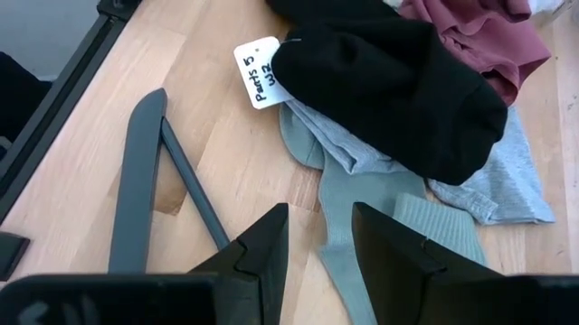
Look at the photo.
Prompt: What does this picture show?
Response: A black gripper is held over a wooden surface with a heap of clothes or cloths in several colours, a white printed tag and a dark grey hinged or V-shaped object.

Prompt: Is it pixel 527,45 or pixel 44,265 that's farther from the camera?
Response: pixel 527,45

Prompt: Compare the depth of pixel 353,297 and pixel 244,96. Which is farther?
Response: pixel 244,96

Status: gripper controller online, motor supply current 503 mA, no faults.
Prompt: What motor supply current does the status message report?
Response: 503 mA

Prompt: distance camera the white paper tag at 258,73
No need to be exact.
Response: 218mm

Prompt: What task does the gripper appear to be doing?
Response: Probably handling or sorting clothes

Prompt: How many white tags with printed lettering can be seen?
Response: One

